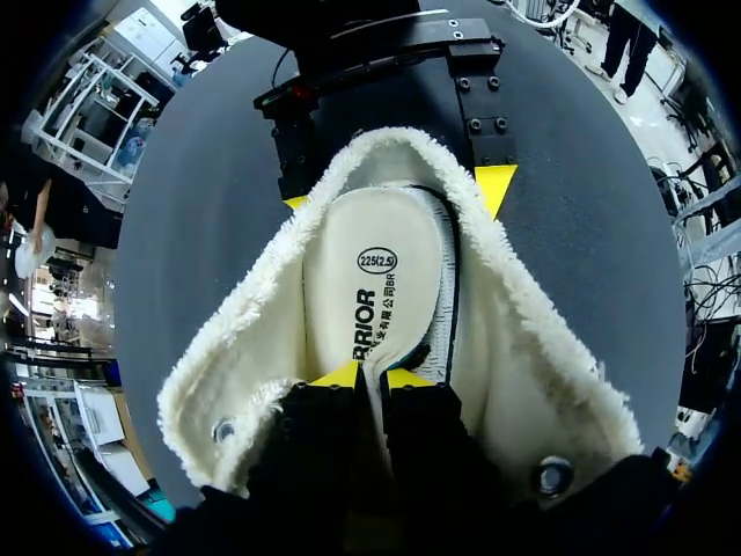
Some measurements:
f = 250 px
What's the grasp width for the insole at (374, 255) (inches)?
2.1 in.

